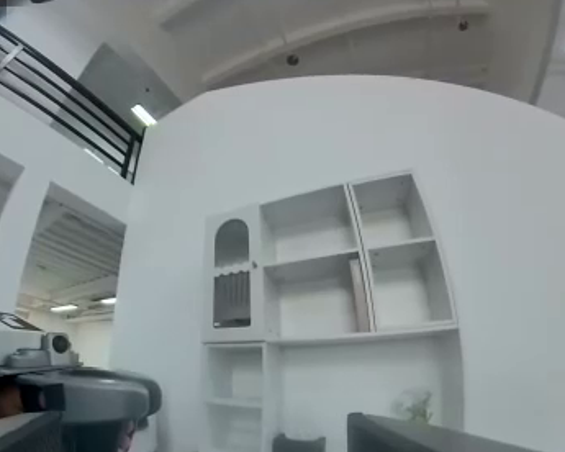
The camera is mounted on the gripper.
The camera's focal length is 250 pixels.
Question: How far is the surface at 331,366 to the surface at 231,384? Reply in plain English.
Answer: Roughly 488 millimetres in a straight line.

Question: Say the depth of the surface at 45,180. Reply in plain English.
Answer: It's about 1172 millimetres away.

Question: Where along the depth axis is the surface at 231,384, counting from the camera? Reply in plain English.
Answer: Roughly 1020 millimetres from the viewpoint.

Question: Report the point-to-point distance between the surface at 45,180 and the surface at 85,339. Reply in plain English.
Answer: Roughly 4158 millimetres in a straight line.

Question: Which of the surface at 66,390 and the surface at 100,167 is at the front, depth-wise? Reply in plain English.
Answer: The surface at 66,390 is the nearer one.

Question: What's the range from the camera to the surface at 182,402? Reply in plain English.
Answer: I'd estimate 1004 millimetres.

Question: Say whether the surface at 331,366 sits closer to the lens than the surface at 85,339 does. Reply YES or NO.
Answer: YES

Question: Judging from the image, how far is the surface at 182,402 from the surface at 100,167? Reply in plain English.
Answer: My estimate is 1853 millimetres.

